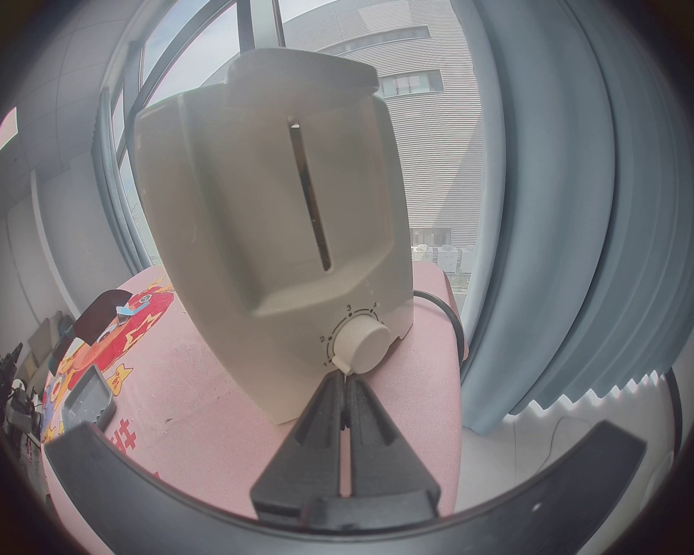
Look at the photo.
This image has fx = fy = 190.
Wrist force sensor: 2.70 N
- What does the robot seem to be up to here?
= Turning a knob on a toaster
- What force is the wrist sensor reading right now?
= 2.70 N
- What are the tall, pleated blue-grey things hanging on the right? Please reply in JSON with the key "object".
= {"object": "curtains"}
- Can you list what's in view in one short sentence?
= There's a white toaster, a black gripper, a pink cloth with a colourful print, a small grey tray, blue-grey curtains and a window with a building outside.
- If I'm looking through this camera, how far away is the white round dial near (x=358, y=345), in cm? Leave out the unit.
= 8.0
